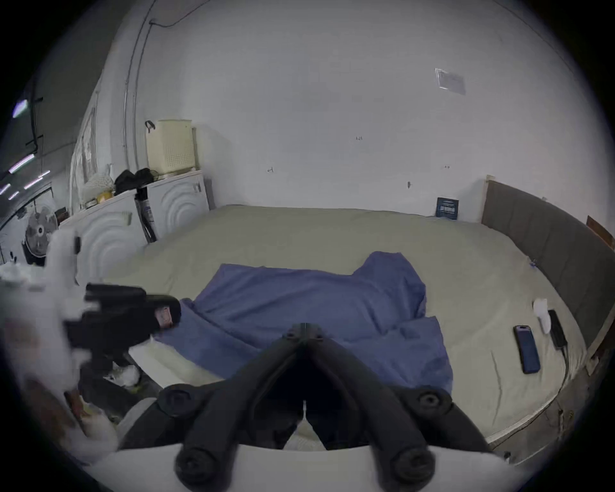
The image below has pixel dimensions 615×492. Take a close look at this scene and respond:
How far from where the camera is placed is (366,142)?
39.48 inches

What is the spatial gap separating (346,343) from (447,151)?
1.282 metres

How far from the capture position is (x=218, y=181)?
4.711 feet

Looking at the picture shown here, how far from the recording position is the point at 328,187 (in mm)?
1206

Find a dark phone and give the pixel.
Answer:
(526, 348)

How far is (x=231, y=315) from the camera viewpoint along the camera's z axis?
1.263 feet

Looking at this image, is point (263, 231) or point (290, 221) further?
point (290, 221)

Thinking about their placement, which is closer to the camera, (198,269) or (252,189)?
(198,269)

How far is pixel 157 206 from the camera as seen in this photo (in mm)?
926

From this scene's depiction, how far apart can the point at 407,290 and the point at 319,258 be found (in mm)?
297

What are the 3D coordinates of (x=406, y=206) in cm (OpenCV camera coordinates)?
(67.3, -27.2, 110.5)

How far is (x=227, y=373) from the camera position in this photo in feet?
0.841

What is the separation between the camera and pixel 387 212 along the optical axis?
1.072 metres

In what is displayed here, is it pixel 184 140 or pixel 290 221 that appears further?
pixel 184 140

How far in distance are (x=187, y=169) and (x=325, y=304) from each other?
5.246 ft

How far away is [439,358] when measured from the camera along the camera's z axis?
233 mm

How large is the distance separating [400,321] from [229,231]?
83.2 centimetres

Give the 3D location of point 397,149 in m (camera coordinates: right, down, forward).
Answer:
(0.571, -0.615, 0.964)
